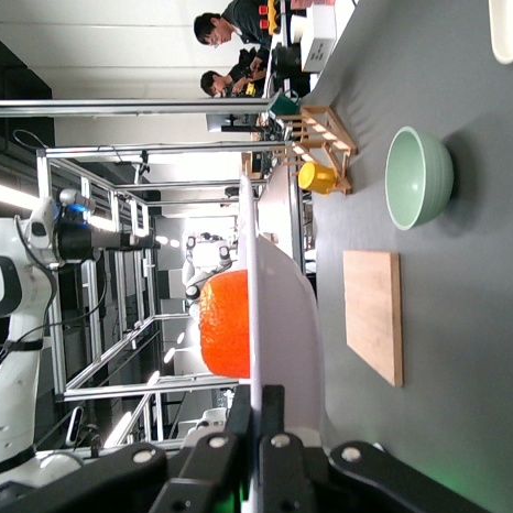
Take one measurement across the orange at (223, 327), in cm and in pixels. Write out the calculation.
Real span ~ 5.5 cm
Edges: (222, 274), (225, 376)
Span in the image = sqrt((225 - 222)**2 + (376 - 274)**2) = 102 px
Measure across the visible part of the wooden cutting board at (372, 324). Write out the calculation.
Real span ~ 23.9 cm
Edges: (371, 251), (374, 369)
Span in the image = sqrt((374 - 371)**2 + (369 - 251)**2) = 118 px
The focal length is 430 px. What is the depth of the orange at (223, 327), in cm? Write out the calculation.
Depth = focal length * real span / span in the image = 430 * 5.5 / 102 = 23.2 cm
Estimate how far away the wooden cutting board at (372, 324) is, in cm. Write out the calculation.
Depth = focal length * real span / span in the image = 430 * 23.9 / 118 = 87.1 cm
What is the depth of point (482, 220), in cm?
48.7
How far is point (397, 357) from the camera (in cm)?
75.3
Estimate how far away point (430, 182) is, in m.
0.514
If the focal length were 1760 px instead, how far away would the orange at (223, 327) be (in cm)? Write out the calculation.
Depth = focal length * real span / span in the image = 1760 * 5.5 / 102 = 94.9 cm
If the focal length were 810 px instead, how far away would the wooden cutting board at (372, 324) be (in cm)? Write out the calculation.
Depth = focal length * real span / span in the image = 810 * 23.9 / 118 = 164.1 cm
